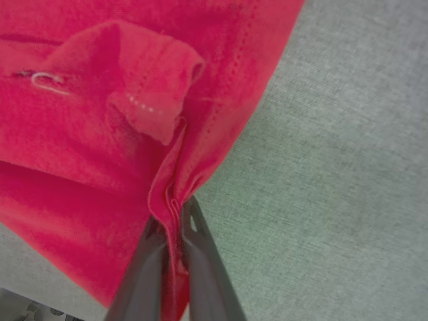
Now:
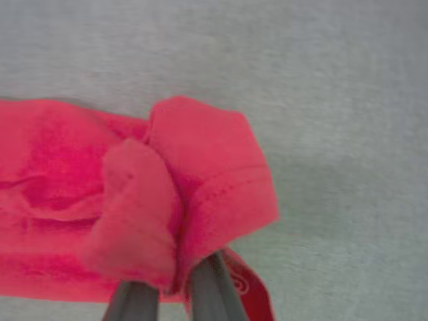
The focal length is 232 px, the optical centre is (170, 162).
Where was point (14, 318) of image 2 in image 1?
[13, 239]
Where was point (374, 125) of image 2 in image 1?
out of view
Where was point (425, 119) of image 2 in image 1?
out of view
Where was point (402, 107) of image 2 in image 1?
out of view
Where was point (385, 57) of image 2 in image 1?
out of view
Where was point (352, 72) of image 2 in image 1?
out of view
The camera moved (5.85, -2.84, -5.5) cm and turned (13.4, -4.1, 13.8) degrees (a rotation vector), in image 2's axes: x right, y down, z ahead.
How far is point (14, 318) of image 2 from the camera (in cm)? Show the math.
Same point in image 1: (13, 239)
Lens distortion: too large to triangulate
Estimated depth: about 18.2 cm
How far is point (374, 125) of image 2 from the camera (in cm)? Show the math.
Same point in image 1: out of view, so can't triangulate
Estimated depth: about 13.5 cm
